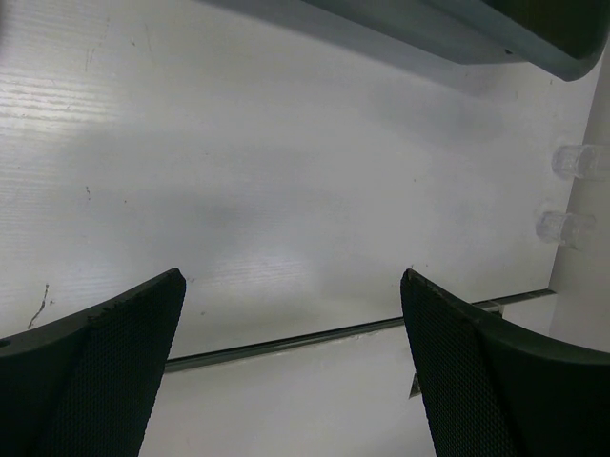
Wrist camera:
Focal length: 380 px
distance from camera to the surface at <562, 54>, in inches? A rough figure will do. 14 in
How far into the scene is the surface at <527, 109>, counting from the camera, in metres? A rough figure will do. 0.58 m
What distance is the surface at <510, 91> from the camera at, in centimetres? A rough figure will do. 55 cm
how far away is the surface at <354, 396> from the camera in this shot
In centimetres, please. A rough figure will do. 52 cm
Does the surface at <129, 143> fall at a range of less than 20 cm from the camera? nope
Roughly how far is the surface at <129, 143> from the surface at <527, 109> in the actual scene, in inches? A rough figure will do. 23 in
